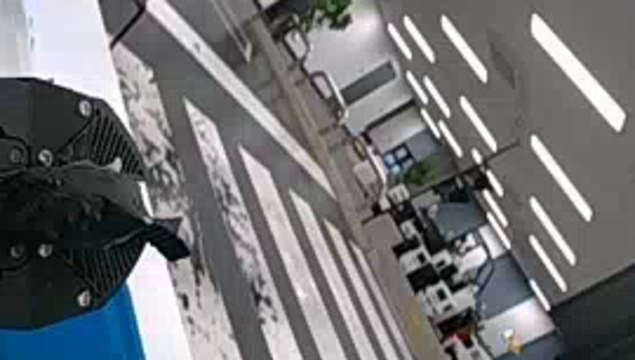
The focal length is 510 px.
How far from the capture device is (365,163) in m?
8.029

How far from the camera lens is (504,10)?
5.169m

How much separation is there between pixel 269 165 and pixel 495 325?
689.1cm

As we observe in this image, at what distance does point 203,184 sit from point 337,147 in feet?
17.035

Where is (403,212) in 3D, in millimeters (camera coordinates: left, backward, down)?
(-1388, -8337, 544)

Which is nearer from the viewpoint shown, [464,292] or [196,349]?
[196,349]

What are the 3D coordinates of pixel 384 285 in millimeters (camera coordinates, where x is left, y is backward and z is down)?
(-902, -6898, 1441)

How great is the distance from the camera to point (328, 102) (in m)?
7.873

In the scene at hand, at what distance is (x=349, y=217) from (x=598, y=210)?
9.987 feet

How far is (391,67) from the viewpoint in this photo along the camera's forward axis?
7.788 m

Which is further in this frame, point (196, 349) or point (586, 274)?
point (586, 274)

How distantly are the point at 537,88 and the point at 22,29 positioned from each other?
225.33 inches

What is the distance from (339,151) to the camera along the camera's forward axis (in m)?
8.004

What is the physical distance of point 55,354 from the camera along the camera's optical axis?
0.286m

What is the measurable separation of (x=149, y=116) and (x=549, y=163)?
5.067m

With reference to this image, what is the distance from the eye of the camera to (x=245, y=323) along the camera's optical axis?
2.442 m

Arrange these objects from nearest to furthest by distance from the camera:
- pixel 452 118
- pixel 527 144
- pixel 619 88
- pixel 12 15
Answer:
1. pixel 12 15
2. pixel 619 88
3. pixel 527 144
4. pixel 452 118

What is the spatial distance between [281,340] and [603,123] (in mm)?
3468

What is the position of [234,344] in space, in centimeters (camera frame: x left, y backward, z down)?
(37.0, -222.1, 72.9)

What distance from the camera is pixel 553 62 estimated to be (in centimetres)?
479.4

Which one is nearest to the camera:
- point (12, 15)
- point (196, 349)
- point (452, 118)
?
point (12, 15)

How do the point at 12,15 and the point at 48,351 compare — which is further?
the point at 12,15

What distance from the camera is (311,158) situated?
6.956m
